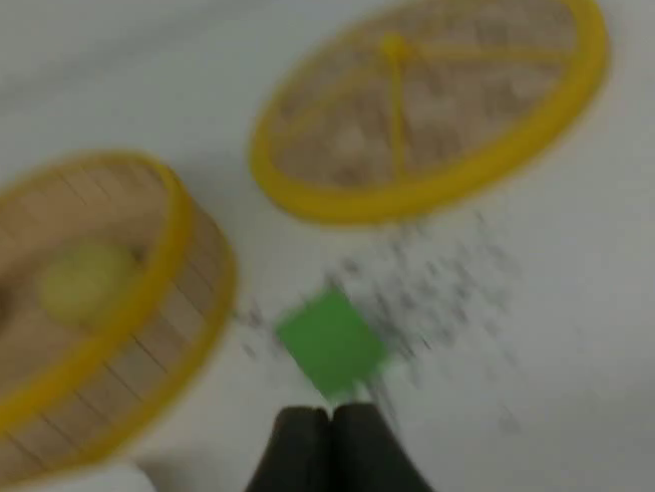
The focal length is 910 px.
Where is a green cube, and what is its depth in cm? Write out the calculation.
Location: (327, 337)
Opposite edges: (303, 306), (361, 382)
Size in the image = √((361 - 303)² + (382 - 306)²) = 96 px
Real size ≈ 4.2 cm
Depth = focal length · real size / size in the image = 910 · 4.2 / 96 = 39.8 cm
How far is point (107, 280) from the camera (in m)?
0.428
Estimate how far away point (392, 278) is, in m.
0.423
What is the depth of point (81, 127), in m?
0.664
